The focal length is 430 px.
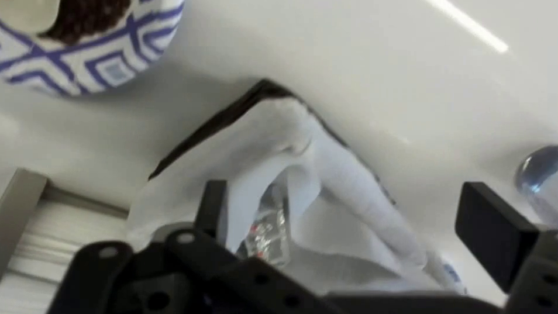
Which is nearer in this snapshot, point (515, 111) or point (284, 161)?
point (284, 161)

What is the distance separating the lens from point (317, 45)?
0.966 ft

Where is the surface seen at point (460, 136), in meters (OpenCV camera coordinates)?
(0.148, -0.017, 0.359)

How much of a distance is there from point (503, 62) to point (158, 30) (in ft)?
0.793

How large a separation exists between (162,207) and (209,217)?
6.30 inches

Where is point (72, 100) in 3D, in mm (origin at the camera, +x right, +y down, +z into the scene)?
(-149, -41, 303)

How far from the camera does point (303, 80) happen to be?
1.021 feet

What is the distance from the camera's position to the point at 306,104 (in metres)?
0.320

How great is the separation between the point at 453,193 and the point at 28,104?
362 millimetres

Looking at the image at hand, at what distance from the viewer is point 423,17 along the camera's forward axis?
11.36 inches

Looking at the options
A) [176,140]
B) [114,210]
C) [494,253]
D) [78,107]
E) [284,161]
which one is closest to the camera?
[494,253]

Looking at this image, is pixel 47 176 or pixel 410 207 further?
pixel 410 207

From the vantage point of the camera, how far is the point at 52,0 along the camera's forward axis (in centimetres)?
23.9

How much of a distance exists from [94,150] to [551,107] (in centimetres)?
36.1

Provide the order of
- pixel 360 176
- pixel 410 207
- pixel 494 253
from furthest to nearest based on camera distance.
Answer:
pixel 410 207 > pixel 360 176 > pixel 494 253

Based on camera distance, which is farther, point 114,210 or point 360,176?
point 114,210

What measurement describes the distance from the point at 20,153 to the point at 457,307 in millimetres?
337

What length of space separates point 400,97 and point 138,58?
19.2 centimetres

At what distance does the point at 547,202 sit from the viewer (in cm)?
35.6

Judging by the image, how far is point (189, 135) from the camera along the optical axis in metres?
0.333

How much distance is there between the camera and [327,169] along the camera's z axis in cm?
26.1

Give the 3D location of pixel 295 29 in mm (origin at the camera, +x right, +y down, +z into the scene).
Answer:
(11, -85, 285)

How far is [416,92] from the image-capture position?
1.073ft
